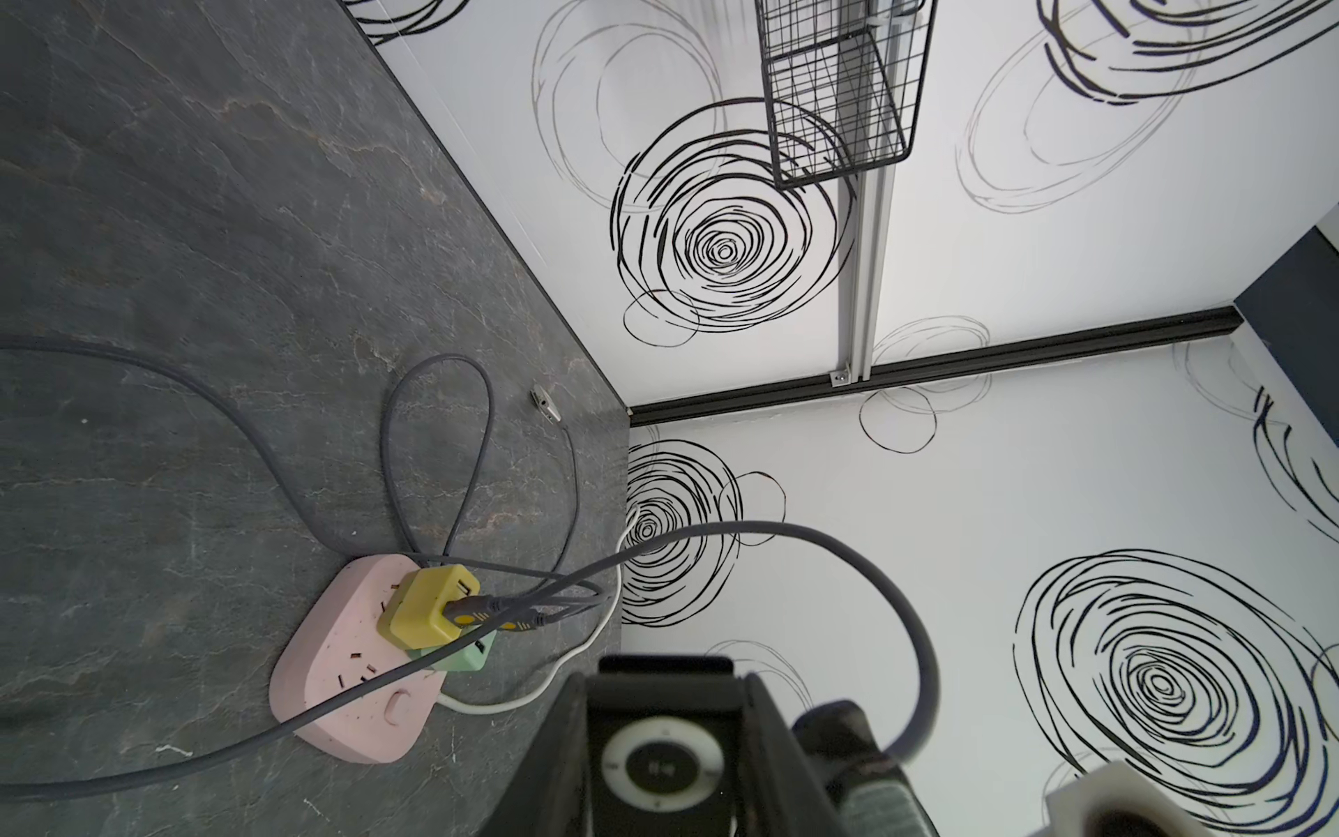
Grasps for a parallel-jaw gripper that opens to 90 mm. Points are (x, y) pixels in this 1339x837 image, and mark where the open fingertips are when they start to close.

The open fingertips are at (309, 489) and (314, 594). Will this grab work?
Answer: No

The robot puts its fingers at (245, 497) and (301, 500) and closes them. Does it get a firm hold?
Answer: No

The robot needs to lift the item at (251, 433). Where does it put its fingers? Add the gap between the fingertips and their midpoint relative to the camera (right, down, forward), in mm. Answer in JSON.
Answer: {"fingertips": [[255, 522], [292, 477]], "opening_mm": 29, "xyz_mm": [-216, 39, 259]}

